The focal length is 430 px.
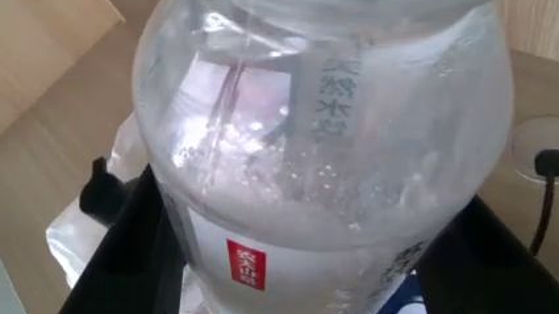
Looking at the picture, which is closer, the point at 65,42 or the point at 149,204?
the point at 149,204

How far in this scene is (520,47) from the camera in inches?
14.95

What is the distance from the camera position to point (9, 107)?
59.1 cm

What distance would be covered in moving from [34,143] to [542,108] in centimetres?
57.3

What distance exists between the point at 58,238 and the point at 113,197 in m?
0.089

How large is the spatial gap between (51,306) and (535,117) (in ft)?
1.518

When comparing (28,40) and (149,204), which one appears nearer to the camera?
(149,204)

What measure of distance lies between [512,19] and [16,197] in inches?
21.89

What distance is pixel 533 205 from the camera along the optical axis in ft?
1.050

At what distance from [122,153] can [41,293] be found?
0.162 meters

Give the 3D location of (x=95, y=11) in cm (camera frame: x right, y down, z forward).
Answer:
(-26.5, -21.1, 61.2)

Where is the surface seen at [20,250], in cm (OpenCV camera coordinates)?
(-28.6, 10.3, 45.9)

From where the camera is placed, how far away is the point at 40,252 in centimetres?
44.7

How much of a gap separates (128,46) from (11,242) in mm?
308

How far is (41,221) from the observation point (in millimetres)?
473

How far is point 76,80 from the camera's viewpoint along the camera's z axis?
2.004 feet

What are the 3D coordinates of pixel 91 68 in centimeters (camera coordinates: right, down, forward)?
(-27.2, -12.8, 61.3)

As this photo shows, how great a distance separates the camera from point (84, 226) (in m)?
0.357

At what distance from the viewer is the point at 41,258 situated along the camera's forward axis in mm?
442

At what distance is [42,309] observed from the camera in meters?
0.405

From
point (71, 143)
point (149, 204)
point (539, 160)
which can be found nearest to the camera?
point (149, 204)

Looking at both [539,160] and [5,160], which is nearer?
[539,160]

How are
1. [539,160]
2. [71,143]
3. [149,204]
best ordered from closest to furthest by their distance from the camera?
[149,204]
[539,160]
[71,143]
